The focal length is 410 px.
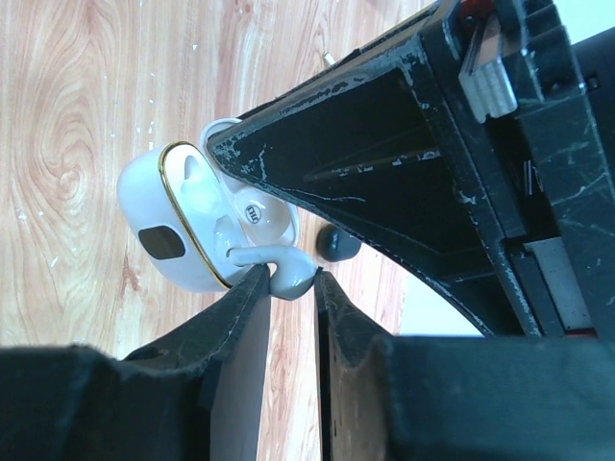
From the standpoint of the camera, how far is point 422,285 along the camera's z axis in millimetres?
654

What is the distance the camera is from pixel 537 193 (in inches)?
3.44

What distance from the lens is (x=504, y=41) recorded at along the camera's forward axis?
0.07 m

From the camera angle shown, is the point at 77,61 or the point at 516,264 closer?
the point at 516,264

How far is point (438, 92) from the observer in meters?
0.08

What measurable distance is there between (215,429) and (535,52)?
8.1 cm

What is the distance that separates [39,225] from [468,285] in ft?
0.61

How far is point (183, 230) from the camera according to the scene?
12.8cm

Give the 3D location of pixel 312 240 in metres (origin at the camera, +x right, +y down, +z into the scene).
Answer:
(0.005, 0.010, 0.398)

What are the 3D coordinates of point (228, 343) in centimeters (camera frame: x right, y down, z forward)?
(-1.6, 2.2, 8.2)

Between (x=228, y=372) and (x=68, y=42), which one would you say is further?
(x=68, y=42)

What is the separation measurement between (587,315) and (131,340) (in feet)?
0.75

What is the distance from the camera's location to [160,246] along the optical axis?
0.443 ft

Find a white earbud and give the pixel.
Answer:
(286, 276)

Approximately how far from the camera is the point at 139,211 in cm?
13.1

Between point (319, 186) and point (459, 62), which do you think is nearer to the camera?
point (459, 62)

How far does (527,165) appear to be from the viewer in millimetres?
85

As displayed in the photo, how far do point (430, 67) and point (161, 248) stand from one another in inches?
3.89

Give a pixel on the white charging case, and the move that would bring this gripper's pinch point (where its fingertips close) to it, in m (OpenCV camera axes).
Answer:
(156,206), offset (-0.041, -0.024, -0.022)
